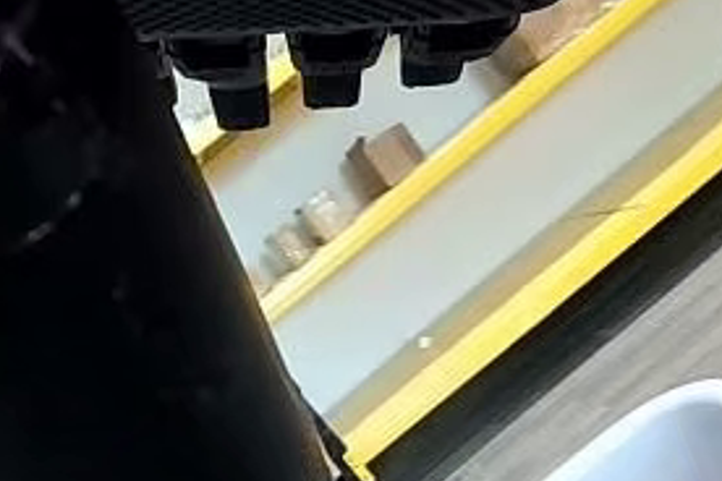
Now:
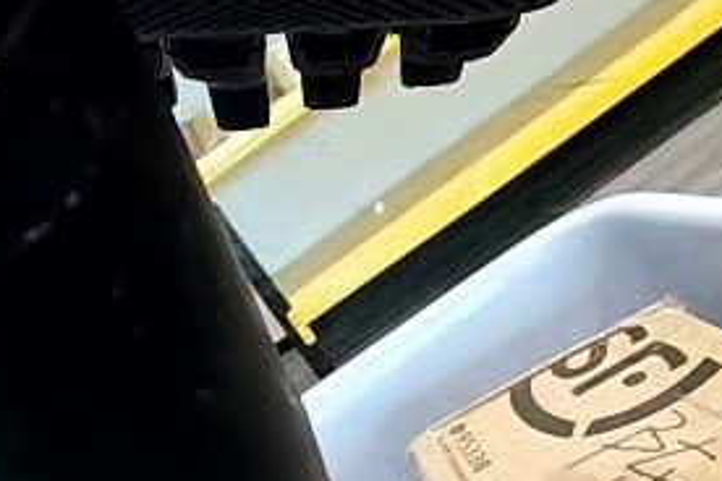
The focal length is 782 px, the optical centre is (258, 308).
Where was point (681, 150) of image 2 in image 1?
[719, 271]
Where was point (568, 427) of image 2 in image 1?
out of view
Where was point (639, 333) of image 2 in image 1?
out of view
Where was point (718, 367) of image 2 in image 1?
out of view
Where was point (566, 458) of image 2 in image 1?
out of view
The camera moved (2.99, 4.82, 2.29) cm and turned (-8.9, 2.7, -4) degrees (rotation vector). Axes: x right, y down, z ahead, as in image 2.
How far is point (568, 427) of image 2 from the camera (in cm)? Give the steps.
Same point in image 1: out of view, so can't triangulate
Depth ≈ 31.9 cm
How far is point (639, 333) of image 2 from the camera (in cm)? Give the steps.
Same point in image 1: out of view, so can't triangulate
Depth ≈ 34.4 cm
